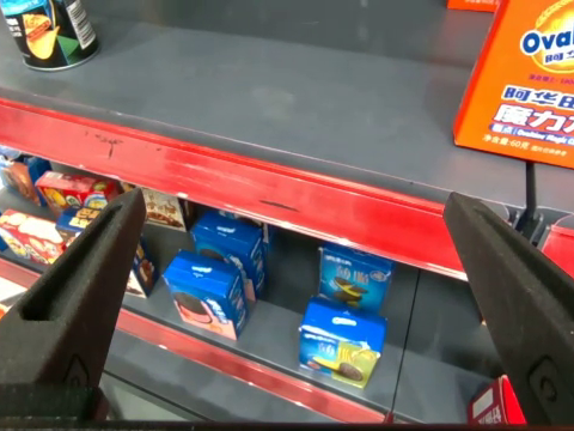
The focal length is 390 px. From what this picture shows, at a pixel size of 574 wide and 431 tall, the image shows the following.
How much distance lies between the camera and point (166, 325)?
1.983 ft

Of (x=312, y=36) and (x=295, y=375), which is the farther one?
(x=295, y=375)

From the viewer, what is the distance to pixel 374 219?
0.243 metres

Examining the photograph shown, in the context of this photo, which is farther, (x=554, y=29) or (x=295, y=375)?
(x=295, y=375)

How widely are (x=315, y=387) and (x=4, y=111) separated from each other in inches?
19.51

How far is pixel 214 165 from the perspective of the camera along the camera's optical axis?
265mm

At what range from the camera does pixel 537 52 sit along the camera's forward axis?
0.197 m

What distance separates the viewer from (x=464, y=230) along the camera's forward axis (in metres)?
0.112

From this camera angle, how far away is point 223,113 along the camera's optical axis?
281 mm

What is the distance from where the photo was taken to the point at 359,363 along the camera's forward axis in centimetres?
50.3

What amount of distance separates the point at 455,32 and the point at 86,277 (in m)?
0.370

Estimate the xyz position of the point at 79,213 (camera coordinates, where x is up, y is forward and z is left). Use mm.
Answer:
(3, 598, 326)

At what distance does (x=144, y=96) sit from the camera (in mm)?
298

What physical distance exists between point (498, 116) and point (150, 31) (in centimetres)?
31.6

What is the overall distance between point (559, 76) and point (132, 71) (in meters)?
0.299

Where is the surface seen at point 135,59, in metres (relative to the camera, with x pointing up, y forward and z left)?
(0.138, 0.338, 0.134)

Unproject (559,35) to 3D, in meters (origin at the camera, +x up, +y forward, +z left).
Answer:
(0.085, 0.190, -0.128)

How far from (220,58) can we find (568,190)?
269 mm

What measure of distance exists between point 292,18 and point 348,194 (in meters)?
0.226

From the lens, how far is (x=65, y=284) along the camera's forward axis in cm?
8.3

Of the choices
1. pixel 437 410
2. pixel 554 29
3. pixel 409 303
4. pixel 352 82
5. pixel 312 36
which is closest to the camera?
pixel 554 29

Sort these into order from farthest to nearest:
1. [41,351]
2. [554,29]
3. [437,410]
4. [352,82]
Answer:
[437,410], [352,82], [554,29], [41,351]

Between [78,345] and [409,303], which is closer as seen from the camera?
[78,345]
